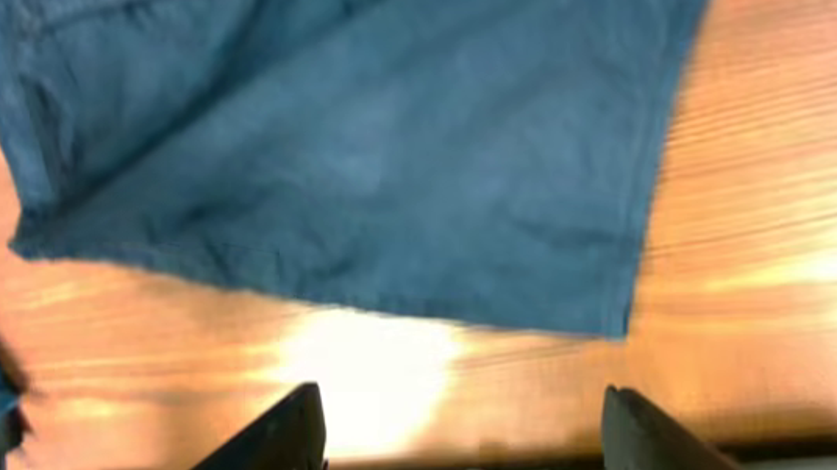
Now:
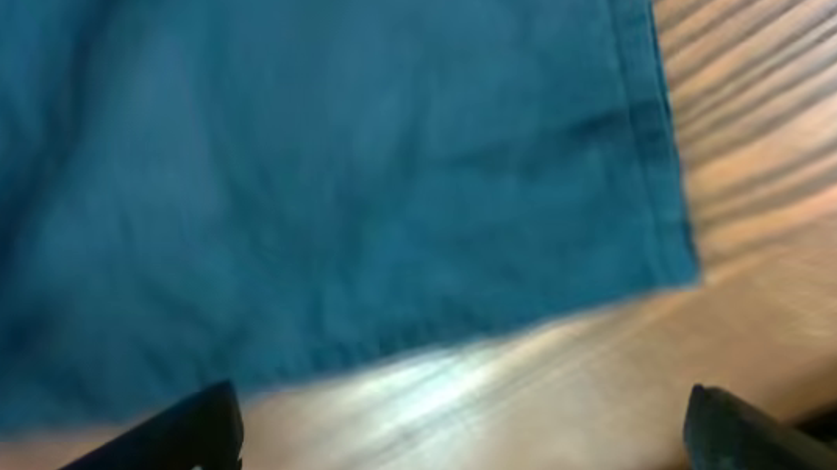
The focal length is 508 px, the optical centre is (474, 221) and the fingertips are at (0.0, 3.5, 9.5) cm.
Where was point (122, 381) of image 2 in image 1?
[250, 265]
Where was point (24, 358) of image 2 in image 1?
[197, 226]
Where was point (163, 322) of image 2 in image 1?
[297, 239]
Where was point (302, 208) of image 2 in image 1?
[419, 210]
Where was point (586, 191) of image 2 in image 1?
[580, 268]
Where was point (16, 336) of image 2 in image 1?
[201, 211]
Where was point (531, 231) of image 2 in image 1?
[542, 276]
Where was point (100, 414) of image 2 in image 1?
[223, 279]
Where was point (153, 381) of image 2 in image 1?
[270, 272]
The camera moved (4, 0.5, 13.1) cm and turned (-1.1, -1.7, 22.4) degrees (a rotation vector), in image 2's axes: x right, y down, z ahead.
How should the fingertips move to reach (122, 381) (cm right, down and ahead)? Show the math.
Same point in image 1: (250, 265)
Lens distortion: small
Corrected for the turn = (250, 265) rotated by (1.1, 1.7, -22.4) degrees = (299, 333)
Parallax in x = 299 - 122 = 177 px
Pixels from centre = 299 - 474 = -175 px
Depth = (focal length * move right - pixels from centre * move ahead) / parallax = (508 * 4 - (-175) * 13.1) / 177 = (2032 - (-2292.5)) / 177 = 4324.5 / 177 = 24.4 cm
Right of the camera: about -17.1 cm
Down from the camera: about 7.8 cm
Offset = (right, down, depth) - fingertips = (-17.1, 7.8, 24.4) - (0.0, 3.5, 9.5) = (-17.1, 4.3, 14.9) cm
Between the fingers? no
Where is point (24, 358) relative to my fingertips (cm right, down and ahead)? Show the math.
Same point in image 1: (197, 226)
Lens distortion: small
Corrected for the turn = (197, 226) rotated by (1.1, 1.7, -22.4) degrees = (237, 317)
Parallax in x = 237 - 24 = 213 px
Pixels from centre = 237 - 474 = -237 px
Depth = (focal length * move right - pixels from centre * move ahead) / parallax = (508 * 4 - (-237) * 13.1) / 213 = (2032 - (-3104.7)) / 213 = 5136.7 / 213 = 24.1 cm
Right of the camera: about -21.6 cm
Down from the camera: about 6.6 cm
Offset = (right, down, depth) - fingertips = (-21.6, 6.6, 24.1) - (0.0, 3.5, 9.5) = (-21.6, 3.1, 14.6) cm
Between the fingers? no
